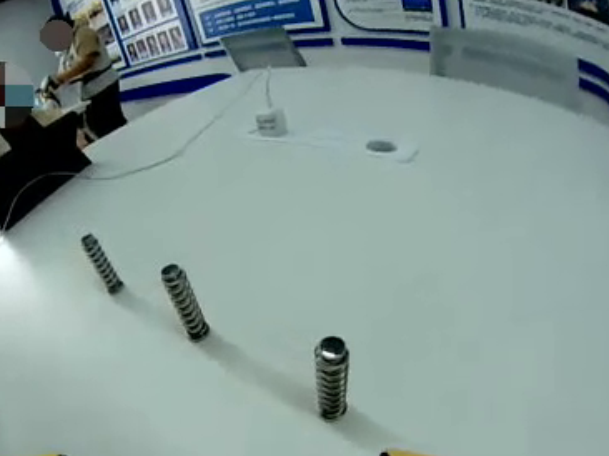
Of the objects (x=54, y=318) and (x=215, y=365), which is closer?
(x=215, y=365)

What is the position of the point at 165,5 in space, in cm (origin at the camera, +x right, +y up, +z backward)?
(-103.4, 200.8, -244.5)

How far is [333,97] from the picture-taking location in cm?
68.8

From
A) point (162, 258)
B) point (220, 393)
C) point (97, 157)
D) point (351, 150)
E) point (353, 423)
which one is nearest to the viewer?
point (353, 423)

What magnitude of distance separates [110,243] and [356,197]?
26.5cm

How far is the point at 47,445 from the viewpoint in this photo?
0.481 feet

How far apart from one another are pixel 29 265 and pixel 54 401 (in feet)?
0.784

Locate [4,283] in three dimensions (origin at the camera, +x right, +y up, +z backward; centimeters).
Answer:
(-36.0, -5.2, -30.6)

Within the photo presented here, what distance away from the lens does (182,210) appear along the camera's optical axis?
1.219ft

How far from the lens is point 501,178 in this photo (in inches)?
14.50

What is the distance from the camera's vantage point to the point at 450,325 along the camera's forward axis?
21.3cm

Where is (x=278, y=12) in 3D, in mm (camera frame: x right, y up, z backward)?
(-83, 1505, -2105)

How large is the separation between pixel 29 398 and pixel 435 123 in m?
0.614

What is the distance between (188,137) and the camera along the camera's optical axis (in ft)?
1.949

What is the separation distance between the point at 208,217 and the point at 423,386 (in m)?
0.261

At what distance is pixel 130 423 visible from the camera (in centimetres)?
16.6

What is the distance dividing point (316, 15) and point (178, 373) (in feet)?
7.716

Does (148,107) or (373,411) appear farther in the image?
(148,107)

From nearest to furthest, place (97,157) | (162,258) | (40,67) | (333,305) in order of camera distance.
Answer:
(333,305), (162,258), (97,157), (40,67)

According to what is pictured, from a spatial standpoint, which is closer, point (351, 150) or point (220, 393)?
point (220, 393)

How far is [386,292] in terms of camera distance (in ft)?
0.794

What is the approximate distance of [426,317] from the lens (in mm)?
220

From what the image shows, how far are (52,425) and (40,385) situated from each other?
1.74 inches
